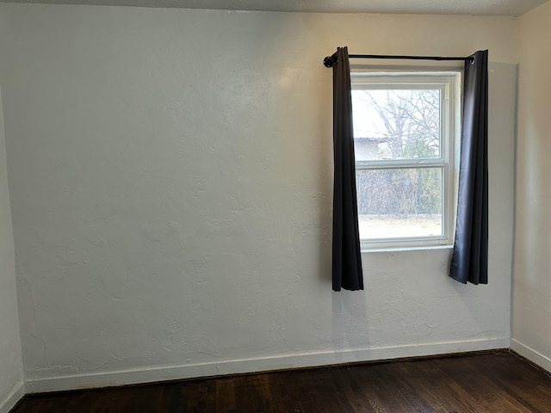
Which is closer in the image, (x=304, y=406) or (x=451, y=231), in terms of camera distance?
(x=304, y=406)

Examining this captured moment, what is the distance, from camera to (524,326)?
103 inches

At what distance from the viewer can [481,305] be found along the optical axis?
8.80 ft

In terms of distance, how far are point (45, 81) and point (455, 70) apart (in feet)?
8.41

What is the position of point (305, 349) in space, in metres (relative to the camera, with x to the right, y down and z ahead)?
(0.20, 0.96, 2.53)

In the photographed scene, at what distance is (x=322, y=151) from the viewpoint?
2.44 meters

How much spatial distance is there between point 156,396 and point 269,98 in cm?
194

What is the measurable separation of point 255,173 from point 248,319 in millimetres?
951

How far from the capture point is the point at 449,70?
99.7 inches

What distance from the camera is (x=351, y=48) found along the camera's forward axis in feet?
7.98

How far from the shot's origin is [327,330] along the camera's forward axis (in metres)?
2.55

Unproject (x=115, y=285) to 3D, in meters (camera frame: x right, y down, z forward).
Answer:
(-0.99, 0.49, 2.33)

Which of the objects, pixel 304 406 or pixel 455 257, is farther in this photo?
pixel 455 257

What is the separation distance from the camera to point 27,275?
88.9 inches

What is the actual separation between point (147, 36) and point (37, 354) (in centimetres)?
203

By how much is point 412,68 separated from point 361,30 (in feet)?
1.38

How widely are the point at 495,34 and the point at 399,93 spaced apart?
0.74m

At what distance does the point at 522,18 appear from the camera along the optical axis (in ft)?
8.27

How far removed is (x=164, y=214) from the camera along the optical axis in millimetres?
2336

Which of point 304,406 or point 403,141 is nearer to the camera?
point 304,406

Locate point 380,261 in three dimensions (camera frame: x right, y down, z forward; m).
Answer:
(0.71, 0.37, 2.56)
